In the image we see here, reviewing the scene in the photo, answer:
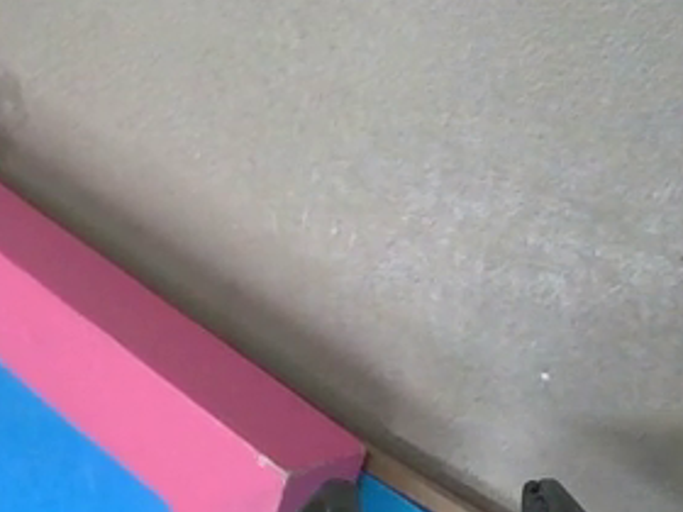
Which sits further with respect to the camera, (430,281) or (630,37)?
(430,281)

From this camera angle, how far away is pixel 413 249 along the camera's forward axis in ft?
0.571

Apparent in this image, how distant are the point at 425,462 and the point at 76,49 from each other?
0.110 meters

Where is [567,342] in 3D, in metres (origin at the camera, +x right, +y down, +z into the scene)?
(0.034, 0.013, 0.157)

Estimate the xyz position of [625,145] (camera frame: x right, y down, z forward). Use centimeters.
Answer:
(4.0, -1.6, 15.0)

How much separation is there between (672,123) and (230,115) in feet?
0.274

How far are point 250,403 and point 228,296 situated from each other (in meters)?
0.032

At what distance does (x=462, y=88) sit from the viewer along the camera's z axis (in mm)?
166

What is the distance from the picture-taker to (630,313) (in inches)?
5.93

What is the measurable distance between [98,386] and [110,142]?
55mm

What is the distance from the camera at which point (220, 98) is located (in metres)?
0.198

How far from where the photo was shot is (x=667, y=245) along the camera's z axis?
0.146m

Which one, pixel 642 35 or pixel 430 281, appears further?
pixel 430 281

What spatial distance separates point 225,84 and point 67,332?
52 mm

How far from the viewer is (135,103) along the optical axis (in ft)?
0.699

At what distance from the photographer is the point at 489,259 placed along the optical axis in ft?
0.542

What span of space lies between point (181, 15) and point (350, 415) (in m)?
0.079

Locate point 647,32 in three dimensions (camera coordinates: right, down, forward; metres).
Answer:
(0.042, -0.030, 0.147)

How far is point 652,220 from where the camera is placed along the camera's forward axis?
0.485 feet

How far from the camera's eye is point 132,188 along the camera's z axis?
21.5 centimetres
